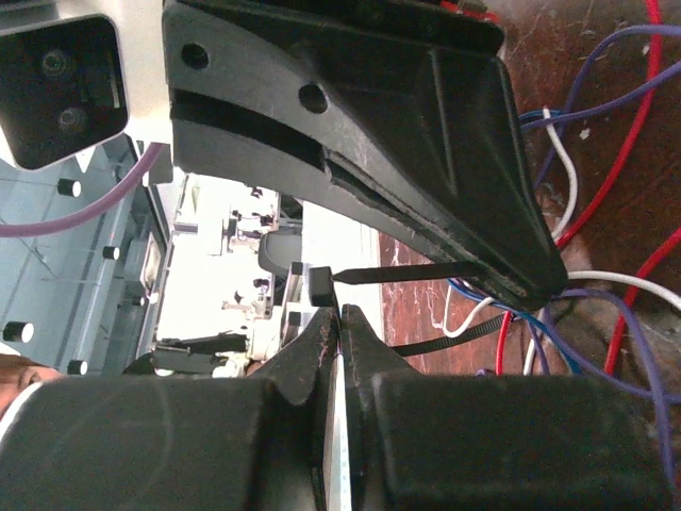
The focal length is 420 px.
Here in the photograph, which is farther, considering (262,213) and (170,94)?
(262,213)

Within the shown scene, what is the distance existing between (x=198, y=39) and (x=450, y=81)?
69 mm

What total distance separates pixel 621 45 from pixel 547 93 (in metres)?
0.031

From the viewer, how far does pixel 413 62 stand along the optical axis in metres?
0.116

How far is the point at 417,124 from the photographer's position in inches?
4.40

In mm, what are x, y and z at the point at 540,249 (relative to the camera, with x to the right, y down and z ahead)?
(49, -2, 104)

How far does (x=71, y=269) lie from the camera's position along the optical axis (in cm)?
370.1

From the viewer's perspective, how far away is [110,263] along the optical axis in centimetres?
398.7

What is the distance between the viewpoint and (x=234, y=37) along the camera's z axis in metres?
0.103

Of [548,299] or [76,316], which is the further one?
[76,316]

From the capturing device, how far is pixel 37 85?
0.121 m

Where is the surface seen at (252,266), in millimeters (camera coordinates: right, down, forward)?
(-664, 60, 3063)

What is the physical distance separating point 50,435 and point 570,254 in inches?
5.23

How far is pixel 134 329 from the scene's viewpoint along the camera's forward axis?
414.1cm

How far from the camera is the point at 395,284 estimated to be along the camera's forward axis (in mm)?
290

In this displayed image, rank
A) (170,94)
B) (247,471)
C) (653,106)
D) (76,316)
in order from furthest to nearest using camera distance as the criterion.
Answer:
(76,316) → (170,94) → (653,106) → (247,471)

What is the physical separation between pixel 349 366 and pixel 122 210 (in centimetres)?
470.1
